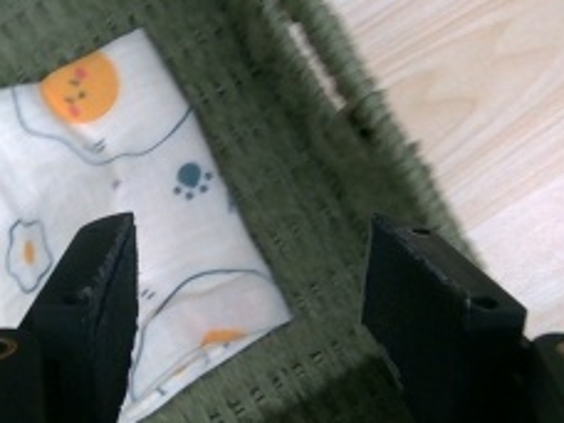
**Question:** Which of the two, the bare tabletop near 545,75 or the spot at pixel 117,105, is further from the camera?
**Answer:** I'd go with the bare tabletop near 545,75.

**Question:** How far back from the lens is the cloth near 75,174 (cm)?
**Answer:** Close to 21.3 cm.

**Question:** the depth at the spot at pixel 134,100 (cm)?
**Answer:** I'd estimate 22.5 cm.

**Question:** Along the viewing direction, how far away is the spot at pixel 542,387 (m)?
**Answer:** It's roughly 0.068 m from the lens.

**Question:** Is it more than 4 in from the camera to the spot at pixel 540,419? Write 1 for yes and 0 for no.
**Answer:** 0

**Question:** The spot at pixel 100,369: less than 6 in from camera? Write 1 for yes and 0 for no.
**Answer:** 1

